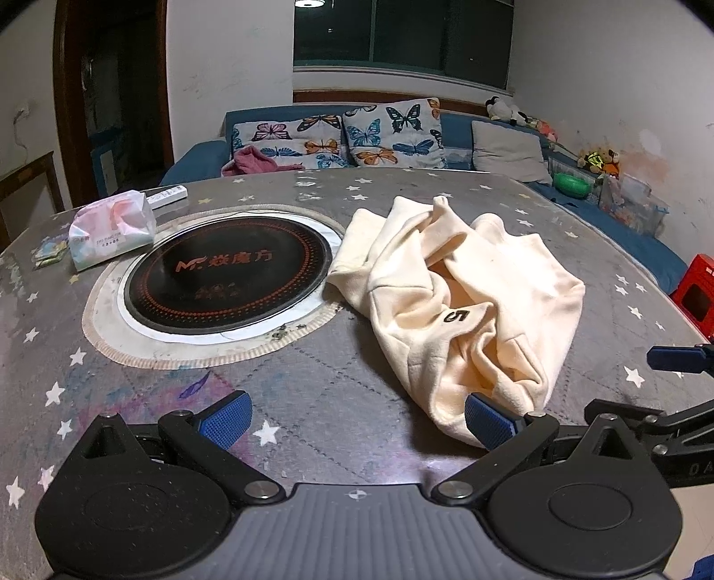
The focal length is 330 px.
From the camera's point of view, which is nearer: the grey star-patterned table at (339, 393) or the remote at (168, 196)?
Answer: grey star-patterned table
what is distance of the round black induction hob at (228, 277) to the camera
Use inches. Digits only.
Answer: 12.6
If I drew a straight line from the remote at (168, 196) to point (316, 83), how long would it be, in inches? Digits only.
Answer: 82.5
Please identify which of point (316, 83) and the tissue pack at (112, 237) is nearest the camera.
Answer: tissue pack at (112, 237)
